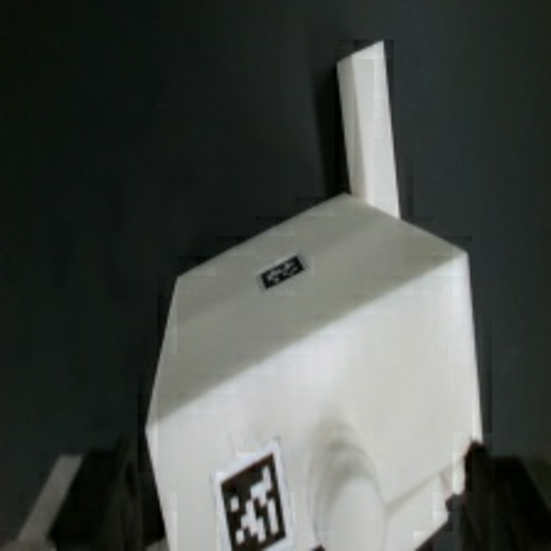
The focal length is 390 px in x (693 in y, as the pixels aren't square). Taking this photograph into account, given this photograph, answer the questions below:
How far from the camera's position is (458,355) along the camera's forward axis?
150 millimetres

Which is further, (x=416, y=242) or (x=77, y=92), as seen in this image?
(x=77, y=92)

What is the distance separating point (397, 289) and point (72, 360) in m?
0.211

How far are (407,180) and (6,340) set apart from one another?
0.273m

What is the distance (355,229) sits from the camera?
20.8cm

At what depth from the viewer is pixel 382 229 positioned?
0.640 feet

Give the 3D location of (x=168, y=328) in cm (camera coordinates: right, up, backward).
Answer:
(-5.4, -1.6, -19.1)

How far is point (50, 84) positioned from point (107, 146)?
1.46 inches

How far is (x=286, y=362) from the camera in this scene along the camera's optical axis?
138mm

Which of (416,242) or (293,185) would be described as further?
(293,185)

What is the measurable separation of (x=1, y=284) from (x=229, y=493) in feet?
0.629

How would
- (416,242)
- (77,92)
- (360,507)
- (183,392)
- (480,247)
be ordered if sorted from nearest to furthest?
(360,507) < (183,392) < (416,242) < (77,92) < (480,247)

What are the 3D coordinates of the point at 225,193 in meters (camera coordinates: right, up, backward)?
(-0.036, 0.029, -0.259)

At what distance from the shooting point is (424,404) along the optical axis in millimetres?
149

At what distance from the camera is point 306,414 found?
14.0 centimetres

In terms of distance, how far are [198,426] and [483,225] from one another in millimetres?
246

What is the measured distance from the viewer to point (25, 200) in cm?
24.0

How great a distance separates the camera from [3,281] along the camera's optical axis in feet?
0.795

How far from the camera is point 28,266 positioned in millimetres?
244

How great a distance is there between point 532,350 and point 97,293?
0.327m

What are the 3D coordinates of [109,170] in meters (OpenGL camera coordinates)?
(-0.107, 0.036, -0.246)

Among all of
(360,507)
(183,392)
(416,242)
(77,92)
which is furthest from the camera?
(77,92)

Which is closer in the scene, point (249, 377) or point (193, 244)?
point (249, 377)
